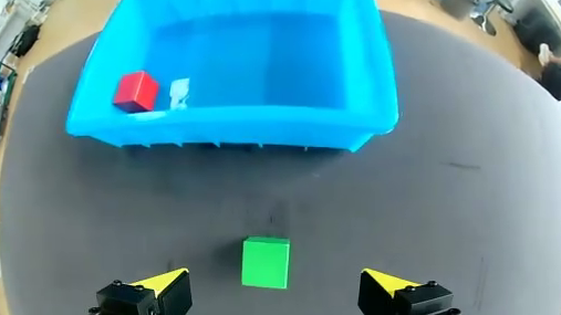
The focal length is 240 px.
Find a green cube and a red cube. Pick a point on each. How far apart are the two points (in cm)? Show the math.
Green cube: at (265, 262), depth: about 14.3 cm
Red cube: at (135, 90), depth: about 15.5 cm
Difference in the image plane: about 17.3 cm
Depth difference = 15.5 - 14.3 = 1.2 cm
Total distance = sqrt(difference in the image plane^2 + depth difference^2) = sqrt(17.3^2 + 1.2^2) = 17.3 cm
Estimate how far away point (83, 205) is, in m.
0.18
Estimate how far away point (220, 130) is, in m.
0.14
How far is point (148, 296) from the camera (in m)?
0.07
